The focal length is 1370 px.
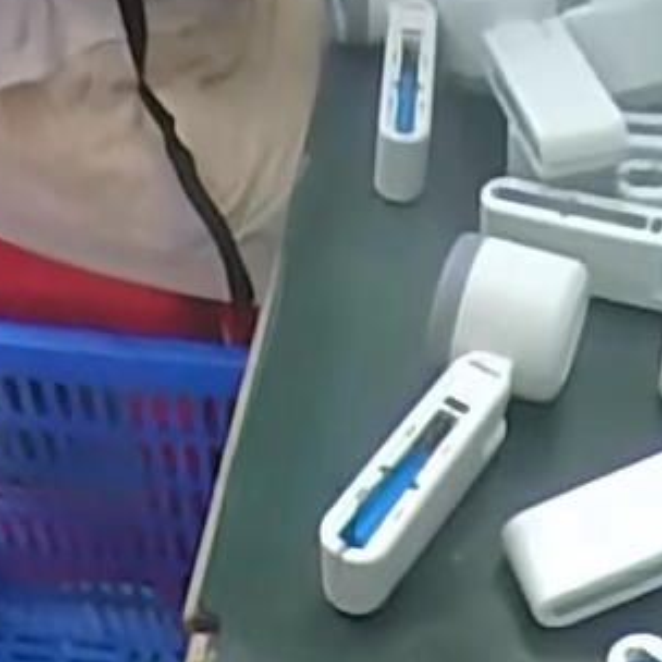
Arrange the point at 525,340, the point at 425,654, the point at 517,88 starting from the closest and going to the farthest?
the point at 425,654
the point at 525,340
the point at 517,88

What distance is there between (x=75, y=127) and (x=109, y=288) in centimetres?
13.6

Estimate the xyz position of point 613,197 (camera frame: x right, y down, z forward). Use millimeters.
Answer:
(122, -58, 589)

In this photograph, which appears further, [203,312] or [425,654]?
[203,312]

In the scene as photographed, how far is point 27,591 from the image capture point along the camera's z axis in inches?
50.30

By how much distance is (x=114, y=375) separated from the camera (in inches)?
41.31

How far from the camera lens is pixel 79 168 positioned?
0.962m

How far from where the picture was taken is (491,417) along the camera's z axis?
19.71 inches

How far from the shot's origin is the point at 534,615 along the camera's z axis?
1.546 feet

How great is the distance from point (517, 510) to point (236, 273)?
0.536 m

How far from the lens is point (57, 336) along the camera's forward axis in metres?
1.037

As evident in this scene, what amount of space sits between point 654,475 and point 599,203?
5.89 inches

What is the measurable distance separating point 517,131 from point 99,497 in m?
0.670

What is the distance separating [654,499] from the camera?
1.559 feet

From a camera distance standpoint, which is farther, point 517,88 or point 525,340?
point 517,88

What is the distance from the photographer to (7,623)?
1295 mm

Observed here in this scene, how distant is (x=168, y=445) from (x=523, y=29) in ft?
1.908

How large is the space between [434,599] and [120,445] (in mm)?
652

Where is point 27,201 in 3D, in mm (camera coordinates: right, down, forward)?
(-214, -91, 999)

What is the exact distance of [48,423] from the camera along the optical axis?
1102 millimetres

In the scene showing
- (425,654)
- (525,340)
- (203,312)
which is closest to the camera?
(425,654)

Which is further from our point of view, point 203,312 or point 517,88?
point 203,312

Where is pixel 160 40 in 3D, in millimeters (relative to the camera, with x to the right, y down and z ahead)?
(-122, -208, 1014)
